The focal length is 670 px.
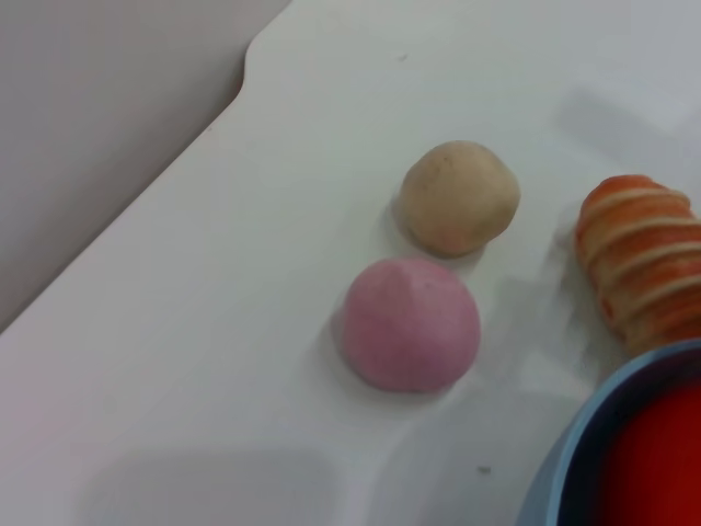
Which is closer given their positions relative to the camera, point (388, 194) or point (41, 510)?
point (41, 510)

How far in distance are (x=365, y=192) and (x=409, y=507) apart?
17.8 centimetres

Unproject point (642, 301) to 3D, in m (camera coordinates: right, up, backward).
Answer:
(0.132, -0.016, -0.298)

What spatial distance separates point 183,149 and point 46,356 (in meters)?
0.17

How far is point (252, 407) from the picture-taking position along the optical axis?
31.4 centimetres

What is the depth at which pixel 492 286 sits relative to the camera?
13.74 inches

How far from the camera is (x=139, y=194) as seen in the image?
0.43 metres

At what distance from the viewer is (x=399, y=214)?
0.38 meters

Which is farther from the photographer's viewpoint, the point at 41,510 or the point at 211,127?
the point at 211,127

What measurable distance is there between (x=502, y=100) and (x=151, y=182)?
22.4cm

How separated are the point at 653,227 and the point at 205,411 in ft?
0.73

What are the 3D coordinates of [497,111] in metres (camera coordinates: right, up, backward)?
(0.097, 0.098, -0.423)

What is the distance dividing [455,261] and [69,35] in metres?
0.22

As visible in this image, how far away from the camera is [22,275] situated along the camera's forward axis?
0.37 metres

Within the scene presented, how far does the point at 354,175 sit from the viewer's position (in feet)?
1.29

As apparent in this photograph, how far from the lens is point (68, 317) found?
1.127 ft

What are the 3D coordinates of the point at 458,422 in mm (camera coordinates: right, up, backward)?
(53, -72, -308)

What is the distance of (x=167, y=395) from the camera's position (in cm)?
31.8

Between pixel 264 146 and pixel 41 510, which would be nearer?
pixel 41 510

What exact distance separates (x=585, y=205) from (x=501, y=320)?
2.87 inches

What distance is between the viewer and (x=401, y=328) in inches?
11.35
